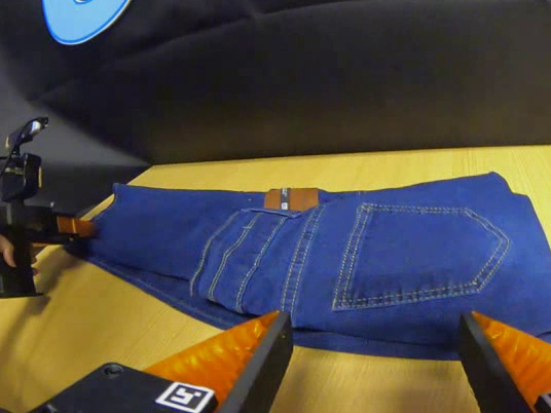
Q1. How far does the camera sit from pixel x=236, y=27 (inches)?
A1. 15.0 inches

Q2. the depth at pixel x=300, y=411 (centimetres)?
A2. 17.6 centimetres

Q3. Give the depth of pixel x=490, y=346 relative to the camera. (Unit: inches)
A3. 3.9 inches

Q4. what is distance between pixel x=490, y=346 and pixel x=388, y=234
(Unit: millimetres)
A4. 168 millimetres

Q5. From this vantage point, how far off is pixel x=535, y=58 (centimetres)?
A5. 25.1 centimetres

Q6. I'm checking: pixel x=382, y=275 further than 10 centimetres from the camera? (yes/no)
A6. yes

